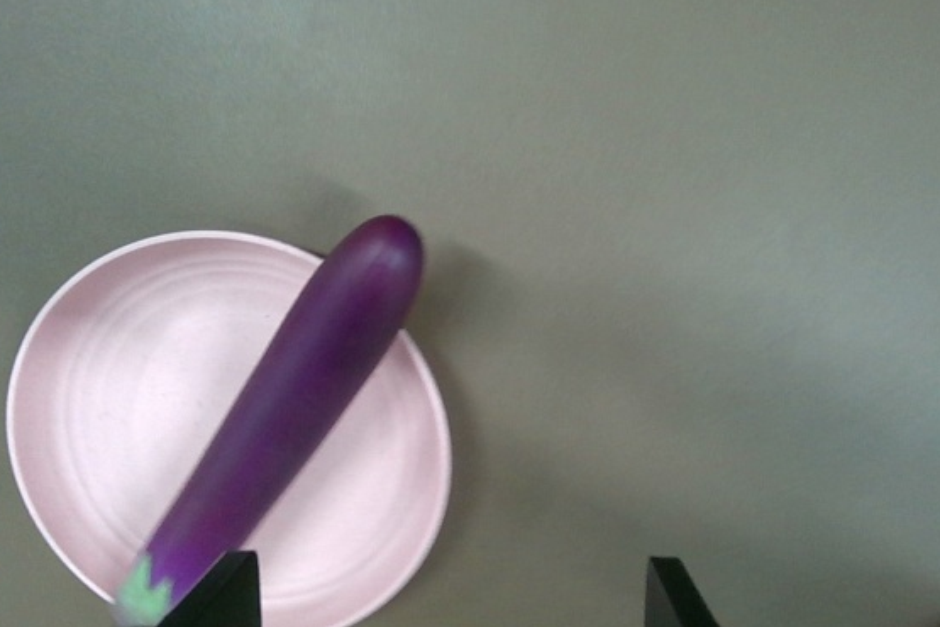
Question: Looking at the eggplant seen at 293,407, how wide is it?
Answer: About 3.8 cm, judging by the image.

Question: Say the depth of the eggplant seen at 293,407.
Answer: Depth: 25.4 cm.

